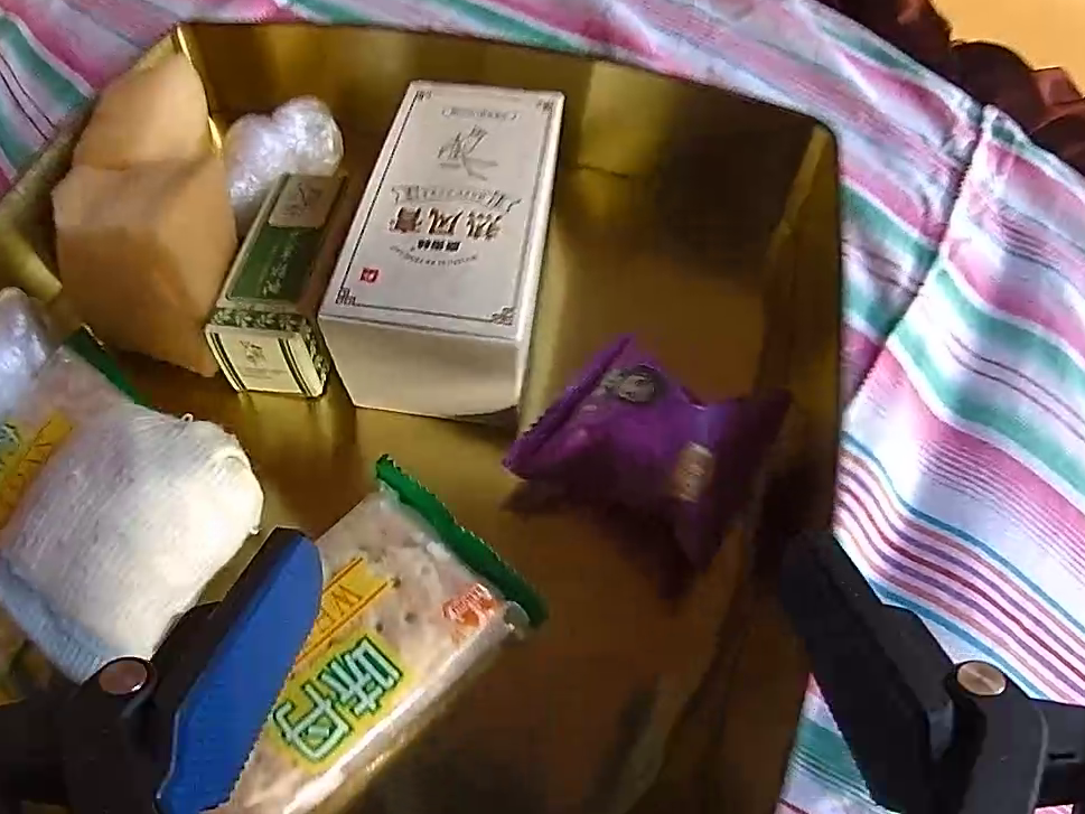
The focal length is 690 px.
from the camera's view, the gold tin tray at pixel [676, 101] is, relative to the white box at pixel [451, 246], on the right.
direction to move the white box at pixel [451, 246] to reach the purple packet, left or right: right
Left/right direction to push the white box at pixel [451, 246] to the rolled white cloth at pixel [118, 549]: left.
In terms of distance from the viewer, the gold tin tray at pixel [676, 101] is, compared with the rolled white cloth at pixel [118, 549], farther.
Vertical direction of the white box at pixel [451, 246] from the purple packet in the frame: up
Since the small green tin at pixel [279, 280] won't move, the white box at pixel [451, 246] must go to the left in the image to meet it.
